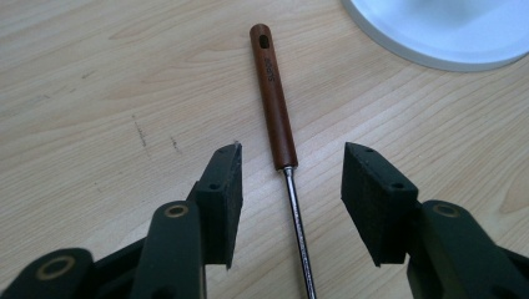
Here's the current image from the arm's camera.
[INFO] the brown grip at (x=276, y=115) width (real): 1.5 cm
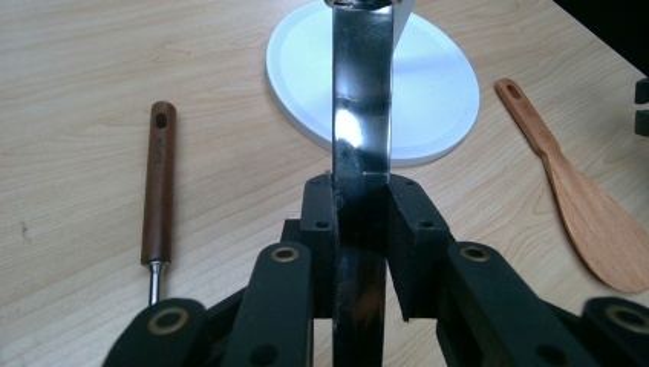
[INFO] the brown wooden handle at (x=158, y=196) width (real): 1.7 cm
